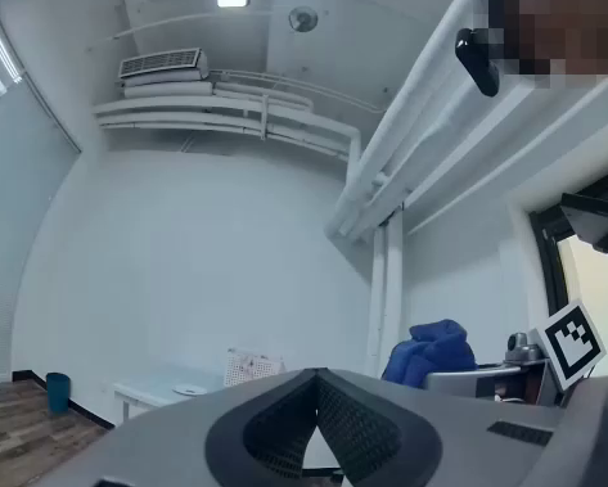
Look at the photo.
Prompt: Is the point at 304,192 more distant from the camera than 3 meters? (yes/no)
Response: no

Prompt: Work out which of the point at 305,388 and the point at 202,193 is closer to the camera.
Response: That would be the point at 305,388.

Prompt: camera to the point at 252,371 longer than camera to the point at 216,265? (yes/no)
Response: no

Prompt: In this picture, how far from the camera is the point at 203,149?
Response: Roughly 1.83 meters from the viewpoint.

